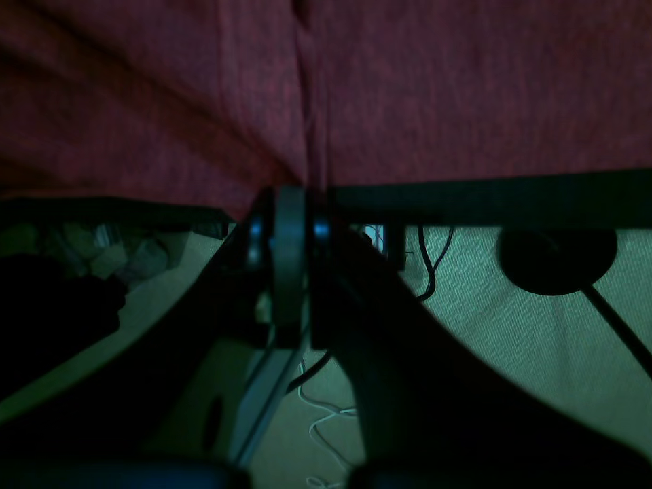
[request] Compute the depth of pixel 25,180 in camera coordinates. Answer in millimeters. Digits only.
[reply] 168
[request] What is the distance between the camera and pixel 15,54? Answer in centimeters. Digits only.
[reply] 14.2
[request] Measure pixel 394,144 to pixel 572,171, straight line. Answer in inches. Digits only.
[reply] 2.4
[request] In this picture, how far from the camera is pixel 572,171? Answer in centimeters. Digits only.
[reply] 13.2
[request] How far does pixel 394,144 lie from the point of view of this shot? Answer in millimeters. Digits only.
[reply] 136
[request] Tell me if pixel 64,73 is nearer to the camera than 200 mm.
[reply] yes
